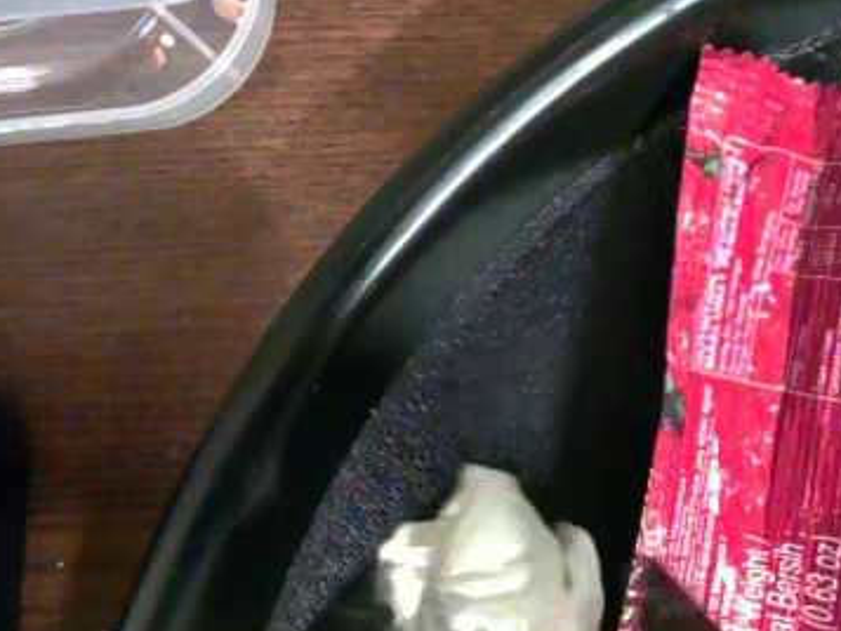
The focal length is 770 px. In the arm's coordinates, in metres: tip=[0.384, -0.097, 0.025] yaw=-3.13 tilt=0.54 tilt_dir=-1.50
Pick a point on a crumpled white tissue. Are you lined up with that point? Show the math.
Crumpled white tissue: at (481, 589)
Going straight down, the gripper lands at: (511, 599)
Gap right in the image ≈ -0.004 m
Gap up in the image ≈ 0.000 m
Image right, in the arm's axes = (cos(yaw), sin(yaw)) = (cos(-3.13), sin(-3.13)) = (-1.000, -0.012)
Image up, in the arm's axes = (-sin(yaw), cos(yaw)) = (0.012, -1.000)
Move = gap right · image right + gap up · image up = -0.004 · (-1.000, -0.012) + 0.000 · (0.012, -1.000) = (0.004, 0.000) m
Goal = tip + move = (0.384, -0.097) + (0.004, 0.000) = (0.388, -0.097) m
Distance to move = √(0.004² + 0.000²) = 0.004 m
Lined up (within 0.02 m)? 0.004 < 0.02, so yes
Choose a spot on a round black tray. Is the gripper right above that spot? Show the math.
Round black tray: at (269, 457)
Going straight down, the gripper lands at: (511, 599)
Gap right in the image ≈ -0.037 m
Gap up in the image ≈ 0.015 m
Image right, in the arm's axes = (cos(yaw), sin(yaw)) = (cos(-3.13), sin(-3.13)) = (-1.000, -0.012)
Image up, in the arm's axes = (-sin(yaw), cos(yaw)) = (0.012, -1.000)
Move = gap right · image right + gap up · image up = -0.037 · (-1.000, -0.012) + 0.015 · (0.012, -1.000) = (0.037, -0.015) m
Goal = tip + move = (0.384, -0.097) + (0.037, -0.015) = (0.421, -0.112) m
Distance to move = √(0.037² + (-0.015)²) = 0.040 m
Lined up (within 0.02 m)? 0.040 ≥ 0.02, so no
